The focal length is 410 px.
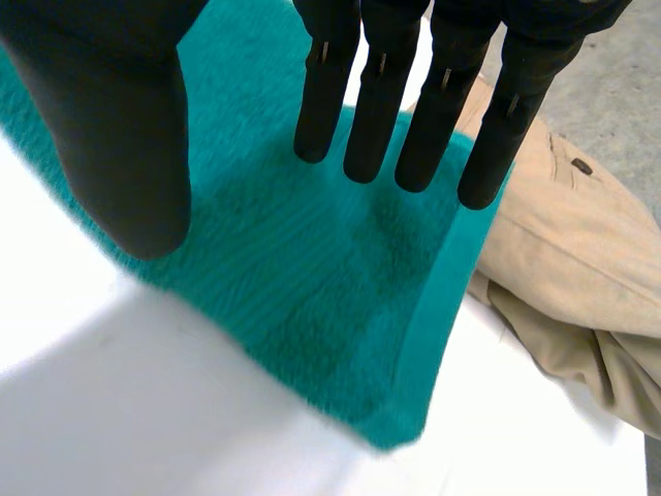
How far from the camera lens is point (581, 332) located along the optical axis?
0.24m

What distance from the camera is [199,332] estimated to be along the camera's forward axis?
15.8cm

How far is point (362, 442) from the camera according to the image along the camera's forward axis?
16.9cm

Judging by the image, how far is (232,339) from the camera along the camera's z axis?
6.34 inches

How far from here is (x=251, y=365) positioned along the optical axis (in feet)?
0.53
